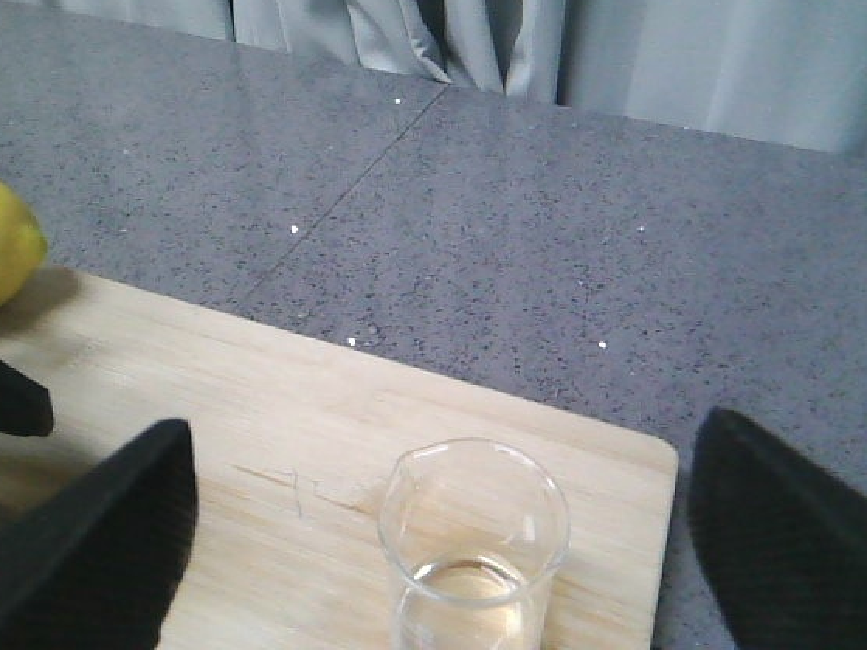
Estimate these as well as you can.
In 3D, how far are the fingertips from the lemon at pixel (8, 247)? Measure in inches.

The separation between the fingertips and the lemon at pixel (8, 247) measures 10.8 inches.

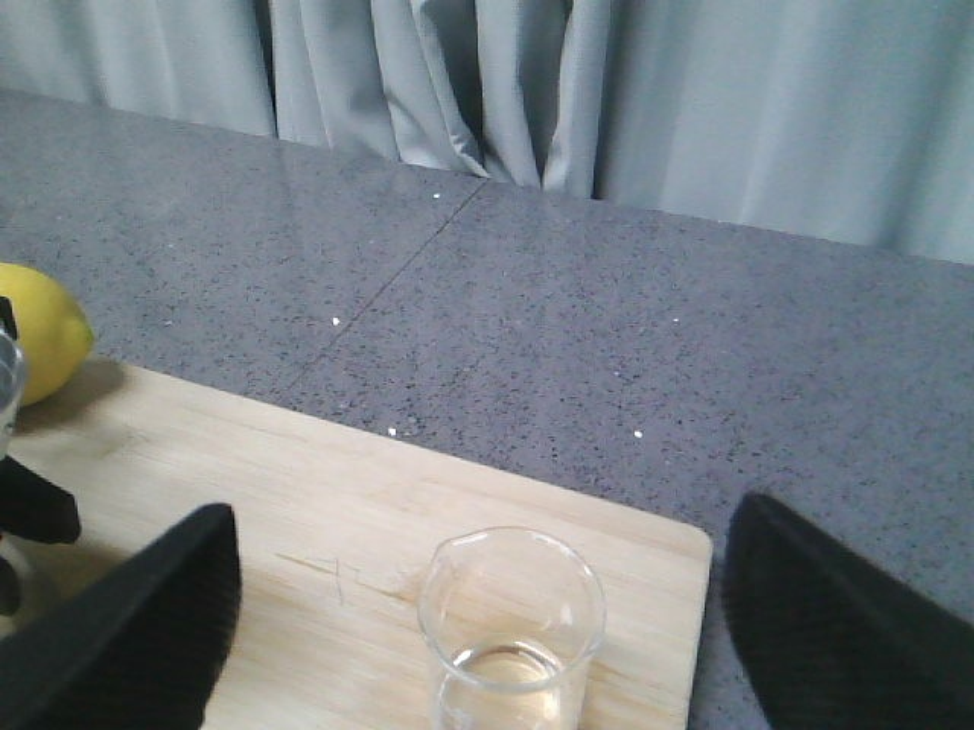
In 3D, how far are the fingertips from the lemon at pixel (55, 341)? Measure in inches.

The separation between the fingertips and the lemon at pixel (55, 341) measures 10.8 inches.

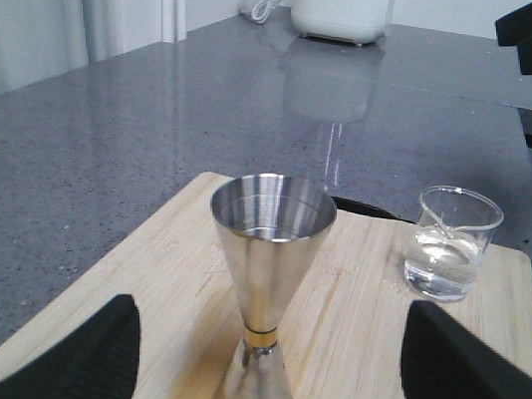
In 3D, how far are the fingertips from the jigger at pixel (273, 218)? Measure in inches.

The separation between the fingertips and the jigger at pixel (273, 218) measures 3.5 inches.

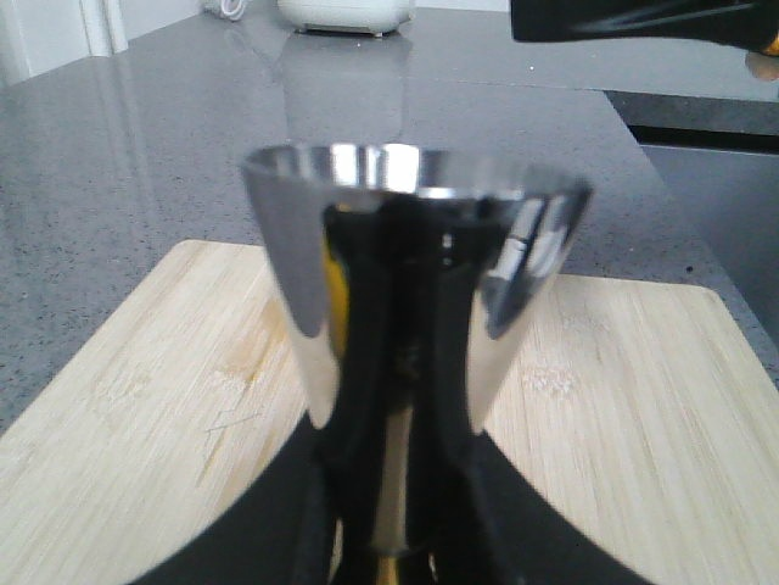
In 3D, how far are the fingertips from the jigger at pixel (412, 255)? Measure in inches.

The separation between the fingertips and the jigger at pixel (412, 255) measures 2.6 inches.

